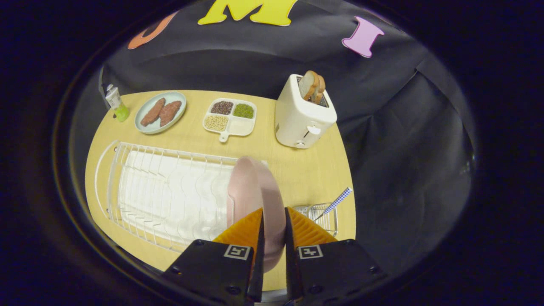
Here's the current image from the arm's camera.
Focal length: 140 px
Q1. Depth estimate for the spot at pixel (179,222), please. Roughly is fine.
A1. 22 centimetres

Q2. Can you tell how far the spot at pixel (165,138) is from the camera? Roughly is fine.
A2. 32 centimetres

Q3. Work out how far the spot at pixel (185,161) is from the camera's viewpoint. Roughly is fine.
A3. 31 centimetres

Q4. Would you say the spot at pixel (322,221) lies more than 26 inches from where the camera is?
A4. Nope

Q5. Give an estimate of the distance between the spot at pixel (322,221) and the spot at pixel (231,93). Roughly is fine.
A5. 64 centimetres

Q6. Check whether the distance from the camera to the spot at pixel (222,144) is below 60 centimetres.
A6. Yep

